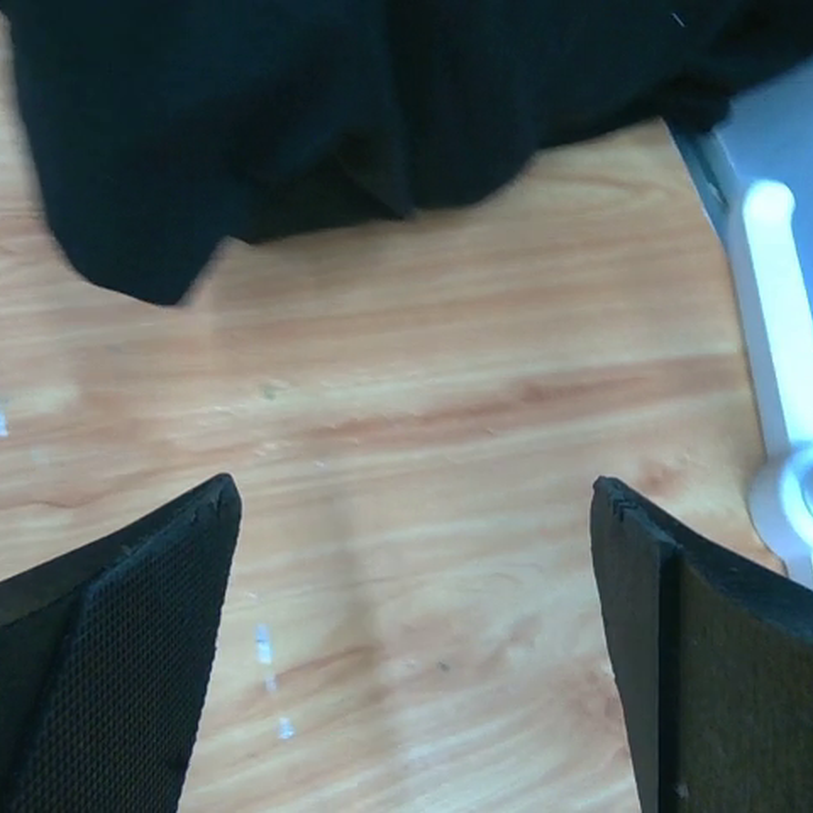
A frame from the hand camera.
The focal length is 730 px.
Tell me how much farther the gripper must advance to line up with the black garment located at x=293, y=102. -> 3.5 in
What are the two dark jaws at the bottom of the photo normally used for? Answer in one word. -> Gripping
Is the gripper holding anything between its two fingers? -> No, there is nothing held between the fingers.
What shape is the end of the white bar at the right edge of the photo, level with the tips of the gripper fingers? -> Round, like a ring
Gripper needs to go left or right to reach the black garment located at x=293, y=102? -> left
